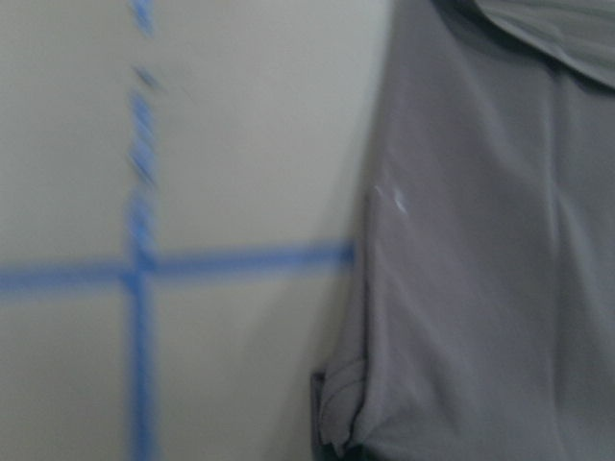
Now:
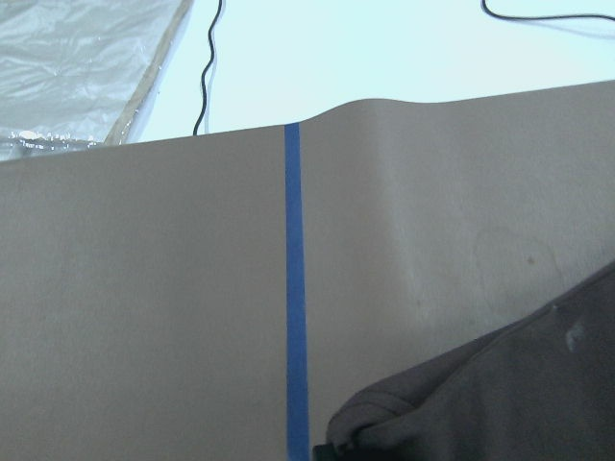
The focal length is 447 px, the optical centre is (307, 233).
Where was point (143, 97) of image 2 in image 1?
out of view
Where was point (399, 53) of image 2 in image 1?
out of view
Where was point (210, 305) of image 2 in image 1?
out of view
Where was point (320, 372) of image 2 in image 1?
out of view
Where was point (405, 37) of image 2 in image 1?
out of view
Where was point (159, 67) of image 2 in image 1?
out of view
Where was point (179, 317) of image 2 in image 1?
out of view
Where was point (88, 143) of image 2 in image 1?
out of view
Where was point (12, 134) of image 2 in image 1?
out of view
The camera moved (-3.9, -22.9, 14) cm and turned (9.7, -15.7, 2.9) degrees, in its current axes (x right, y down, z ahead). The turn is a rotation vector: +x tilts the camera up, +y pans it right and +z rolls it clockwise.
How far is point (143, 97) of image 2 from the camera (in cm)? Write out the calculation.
In image 1: out of view, so can't triangulate
Depth by eye ≈ 49.4 cm
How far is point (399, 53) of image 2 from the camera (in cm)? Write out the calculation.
In image 1: out of view, so can't triangulate
Depth by eye ≈ 48.2 cm
